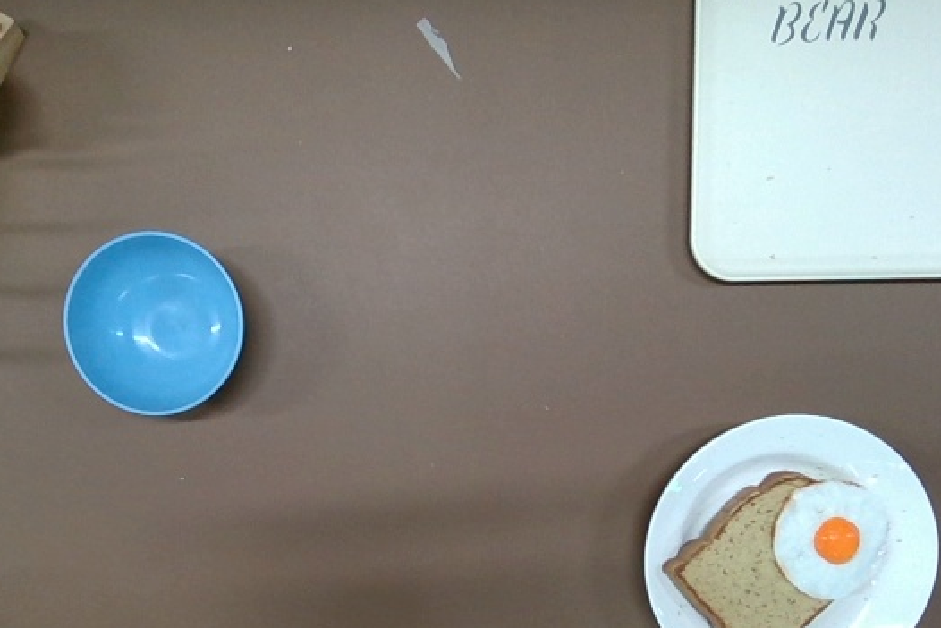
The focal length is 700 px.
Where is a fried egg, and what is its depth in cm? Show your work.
Pixel: (830, 528)
Edge pixels: (803, 591), (855, 486)
Apparent size = √((855 - 803)² + (591 - 486)²) = 117 px
Actual size ≈ 8.9 cm
Depth = focal length × actual size / apparent size = 700 × 8.9 / 117 = 53.2 cm
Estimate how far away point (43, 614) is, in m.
0.582
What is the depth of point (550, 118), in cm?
53.3
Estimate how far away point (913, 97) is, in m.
0.520
